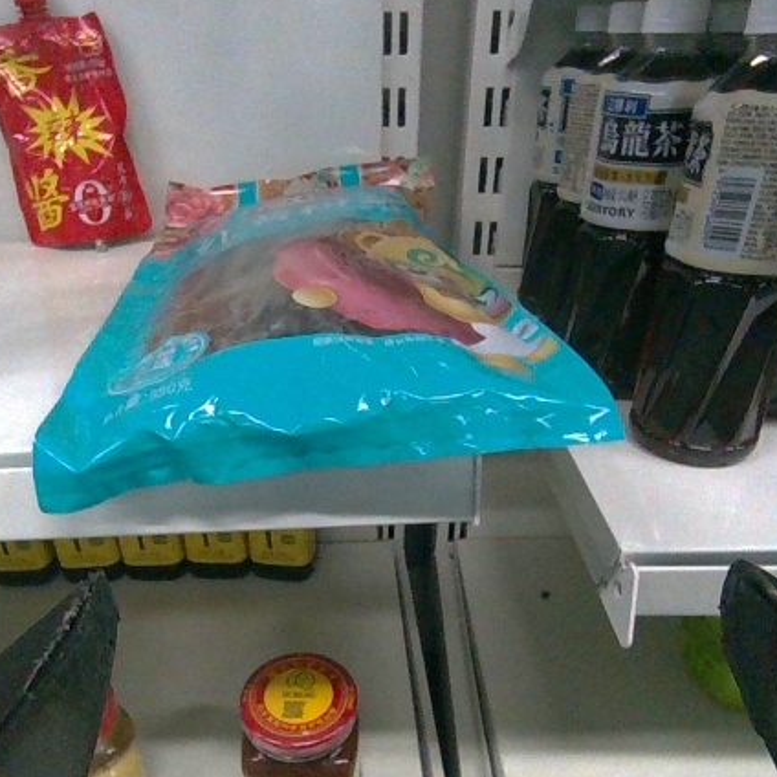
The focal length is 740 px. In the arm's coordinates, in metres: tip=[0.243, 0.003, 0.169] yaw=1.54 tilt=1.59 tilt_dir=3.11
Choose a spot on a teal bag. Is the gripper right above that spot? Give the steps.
Teal bag: pixel (332, 354)
Spot straight below the gripper: below the picture
Error right in the picture ≈ -0.014 m
Error up in the picture ≈ 0.175 m
Picture right, in the arm's axes = (cos(yaw), sin(yaw)) = (cos(1.54), sin(1.54)) = (0.031, 1.000)
Picture up, in the arm's axes = (-sin(yaw), cos(yaw)) = (-1.000, 0.031)
Move = error right × picture right + error up × picture up = -0.014 × (0.031, 1.000) + 0.175 × (-1.000, 0.031) = (-0.175, -0.009) m
Target = tip + move = (0.243, 0.003) + (-0.175, -0.009) = (0.068, -0.006) m
Distance to move = √((-0.175)² + (-0.009)²) = 0.175 m
Lined up (within 0.02 m)? 0.175 ≥ 0.02, so no
